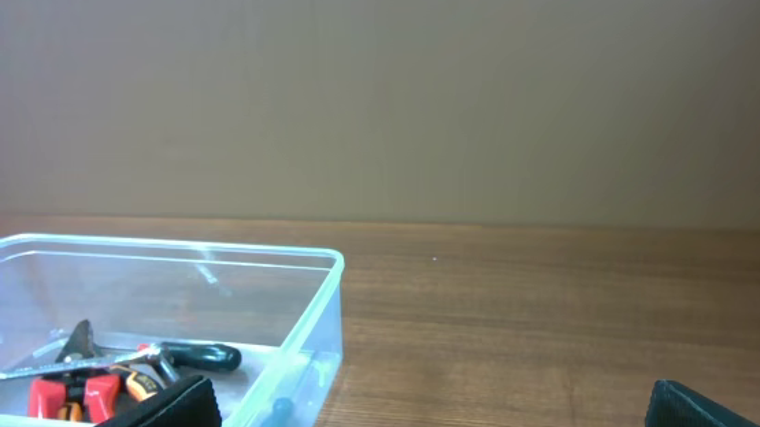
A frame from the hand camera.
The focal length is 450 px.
Input: Quick one: fingertip distance to the container @ x=248, y=296? Answer in cm. Digits only.
Output: 30.9
